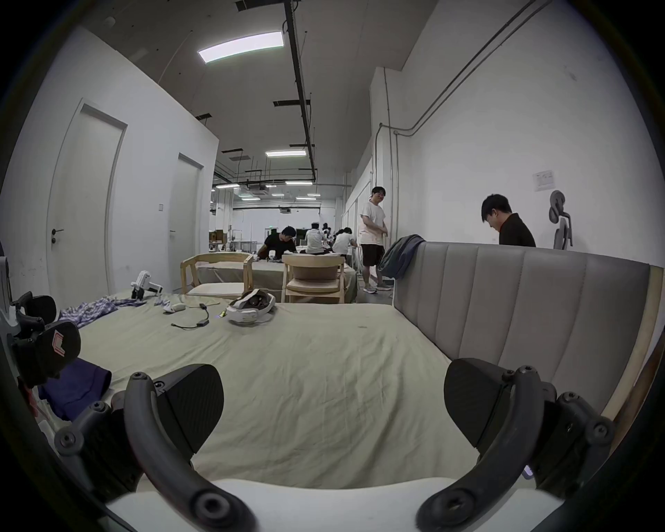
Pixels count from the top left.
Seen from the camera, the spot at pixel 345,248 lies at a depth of 4.83m.
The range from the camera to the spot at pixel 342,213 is 7.37m.
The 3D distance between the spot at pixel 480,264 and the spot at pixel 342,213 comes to 7.22m.
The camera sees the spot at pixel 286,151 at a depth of 5.31m.
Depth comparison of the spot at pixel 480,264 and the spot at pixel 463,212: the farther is the spot at pixel 463,212.
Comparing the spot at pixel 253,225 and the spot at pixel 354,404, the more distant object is the spot at pixel 253,225.
